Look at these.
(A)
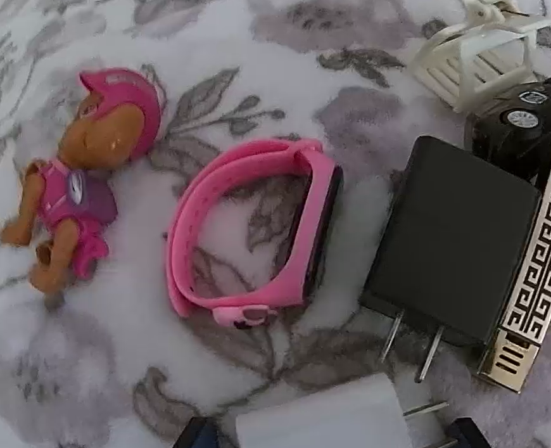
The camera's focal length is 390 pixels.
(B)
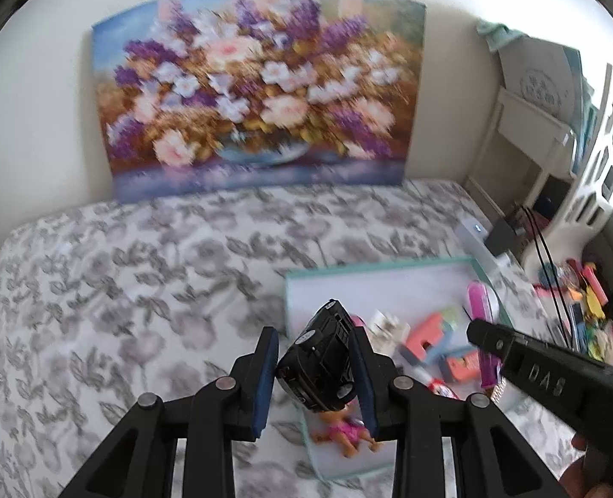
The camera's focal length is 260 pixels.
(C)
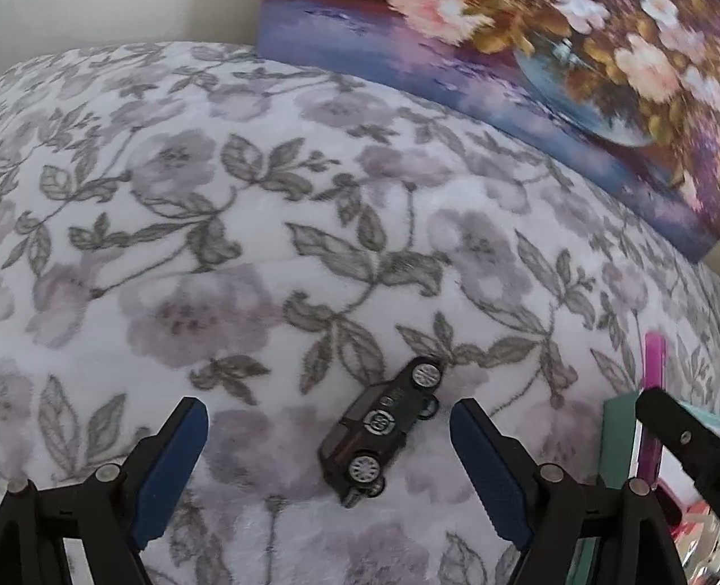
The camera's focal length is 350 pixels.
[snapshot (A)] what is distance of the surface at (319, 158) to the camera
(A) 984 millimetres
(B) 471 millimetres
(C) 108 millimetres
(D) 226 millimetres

C

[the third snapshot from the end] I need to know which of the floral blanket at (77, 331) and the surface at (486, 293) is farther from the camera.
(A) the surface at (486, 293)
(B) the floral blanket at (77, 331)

B

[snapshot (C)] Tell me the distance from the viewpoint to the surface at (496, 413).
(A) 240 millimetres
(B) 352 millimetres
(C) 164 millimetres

C

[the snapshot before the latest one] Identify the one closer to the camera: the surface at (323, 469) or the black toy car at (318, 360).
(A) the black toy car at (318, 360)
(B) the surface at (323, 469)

A

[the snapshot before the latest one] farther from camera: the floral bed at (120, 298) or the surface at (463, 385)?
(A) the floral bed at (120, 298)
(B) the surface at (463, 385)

A

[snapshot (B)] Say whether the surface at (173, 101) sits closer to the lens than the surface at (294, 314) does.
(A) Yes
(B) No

B

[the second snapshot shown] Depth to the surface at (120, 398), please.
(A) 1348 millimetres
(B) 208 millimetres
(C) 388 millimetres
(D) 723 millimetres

B

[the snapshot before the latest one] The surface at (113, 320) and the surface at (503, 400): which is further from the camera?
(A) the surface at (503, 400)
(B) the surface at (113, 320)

B

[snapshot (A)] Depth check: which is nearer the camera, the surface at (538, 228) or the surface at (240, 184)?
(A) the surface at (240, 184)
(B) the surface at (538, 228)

B

